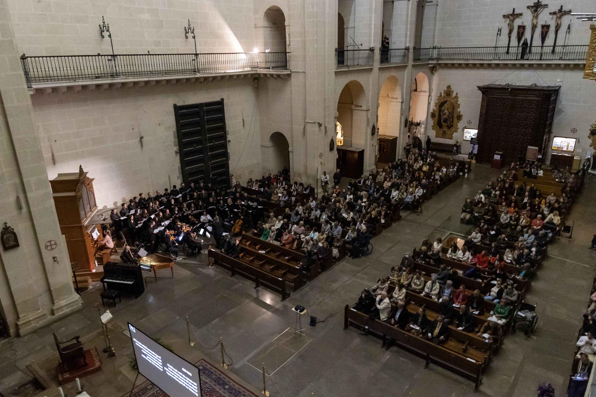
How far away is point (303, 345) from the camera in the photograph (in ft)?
29.7

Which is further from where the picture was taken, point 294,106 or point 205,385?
point 294,106

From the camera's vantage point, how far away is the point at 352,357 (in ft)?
28.4

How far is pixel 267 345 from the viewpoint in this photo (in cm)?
903

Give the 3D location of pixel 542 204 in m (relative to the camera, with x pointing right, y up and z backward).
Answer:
(8.95, -0.22, -14.86)

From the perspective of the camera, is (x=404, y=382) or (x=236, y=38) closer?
(x=404, y=382)

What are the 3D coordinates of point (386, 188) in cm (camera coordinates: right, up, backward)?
(376, 41, -1723)

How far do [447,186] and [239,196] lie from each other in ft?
33.0

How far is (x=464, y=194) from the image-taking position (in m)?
18.3

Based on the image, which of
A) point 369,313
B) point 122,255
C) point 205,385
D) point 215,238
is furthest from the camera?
point 215,238

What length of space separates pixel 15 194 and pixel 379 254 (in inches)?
394

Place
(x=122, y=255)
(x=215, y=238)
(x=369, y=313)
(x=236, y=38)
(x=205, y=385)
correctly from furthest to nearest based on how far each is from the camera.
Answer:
(x=236, y=38) → (x=215, y=238) → (x=122, y=255) → (x=369, y=313) → (x=205, y=385)

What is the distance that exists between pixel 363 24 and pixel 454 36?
7.45 meters

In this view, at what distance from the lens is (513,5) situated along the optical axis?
21.2m

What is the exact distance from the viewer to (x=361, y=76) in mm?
19209

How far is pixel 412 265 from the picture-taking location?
36.6 feet

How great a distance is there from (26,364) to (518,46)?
80.4 feet

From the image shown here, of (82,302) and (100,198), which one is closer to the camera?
(82,302)

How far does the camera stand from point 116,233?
45.9 ft

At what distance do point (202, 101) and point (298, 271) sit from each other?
9266 mm

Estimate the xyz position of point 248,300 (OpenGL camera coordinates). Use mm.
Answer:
(-1326, -2712, -10788)

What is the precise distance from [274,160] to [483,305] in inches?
517

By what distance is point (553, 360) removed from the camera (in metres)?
8.42
